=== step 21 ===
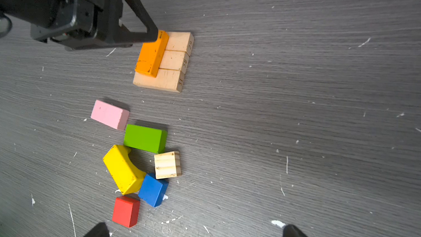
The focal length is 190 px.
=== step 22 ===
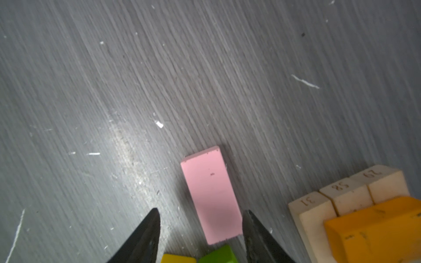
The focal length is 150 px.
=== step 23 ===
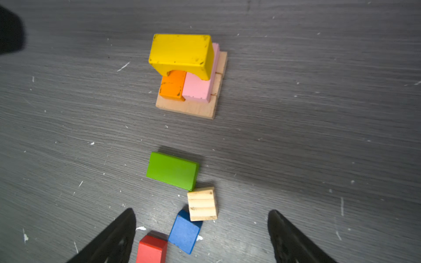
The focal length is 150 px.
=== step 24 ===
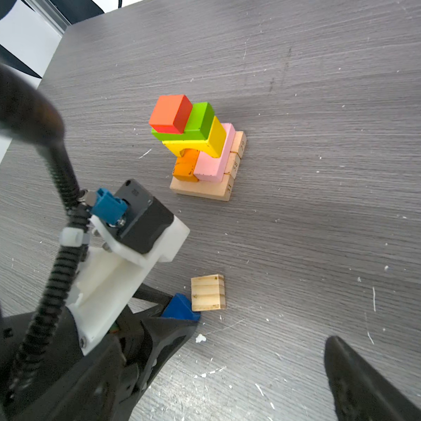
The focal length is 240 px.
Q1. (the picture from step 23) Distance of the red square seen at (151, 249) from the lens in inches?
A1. About 6.7in.

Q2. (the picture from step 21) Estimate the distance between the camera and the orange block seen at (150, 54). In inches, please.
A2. 9.8in, roughly.

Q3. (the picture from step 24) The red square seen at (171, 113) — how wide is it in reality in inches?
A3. It measures about 1.3in.

